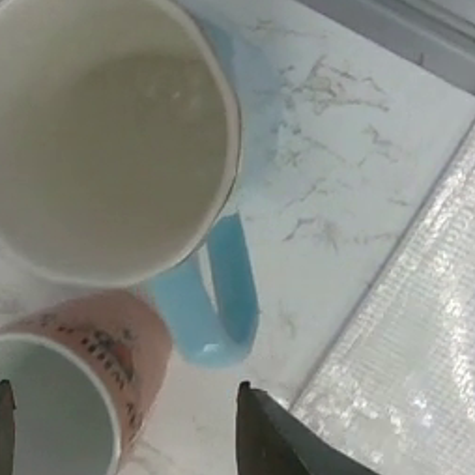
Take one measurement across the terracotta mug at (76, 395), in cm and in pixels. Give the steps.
Real size ≈ 5.9 cm
Endpoints: (29, 317), (119, 466)
Size in pixels = √((119 - 29)² + (466 - 317)²) = 174 px
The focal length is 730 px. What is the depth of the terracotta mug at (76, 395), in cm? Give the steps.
Depth = focal length × real size / size in pixels = 730 × 5.9 / 174 = 24.8 cm
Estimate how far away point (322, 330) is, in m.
0.297
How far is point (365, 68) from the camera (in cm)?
26.5
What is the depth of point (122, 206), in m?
0.232
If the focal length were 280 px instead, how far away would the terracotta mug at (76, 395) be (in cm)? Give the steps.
Depth = focal length × real size / size in pixels = 280 × 5.9 / 174 = 9.5 cm
